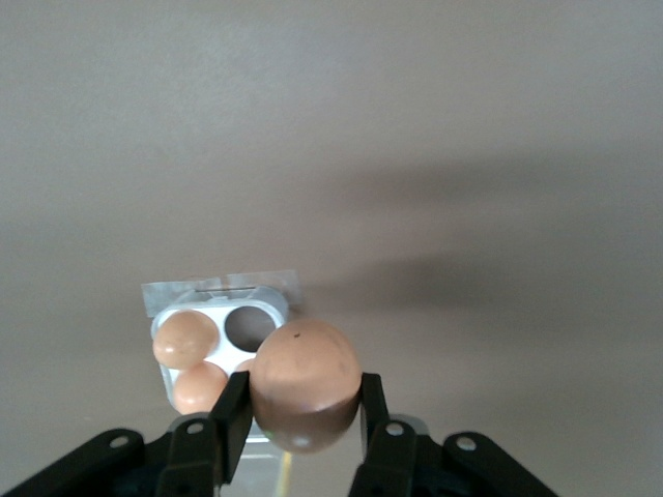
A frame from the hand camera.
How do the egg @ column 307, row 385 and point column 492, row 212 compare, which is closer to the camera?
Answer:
the egg @ column 307, row 385
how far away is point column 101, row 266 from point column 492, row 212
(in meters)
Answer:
about 0.312m
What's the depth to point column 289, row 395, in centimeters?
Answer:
about 14.4cm
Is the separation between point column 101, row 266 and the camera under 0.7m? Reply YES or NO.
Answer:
YES
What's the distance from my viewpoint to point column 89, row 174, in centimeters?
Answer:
about 30.2cm
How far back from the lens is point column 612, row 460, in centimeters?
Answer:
about 36.5cm
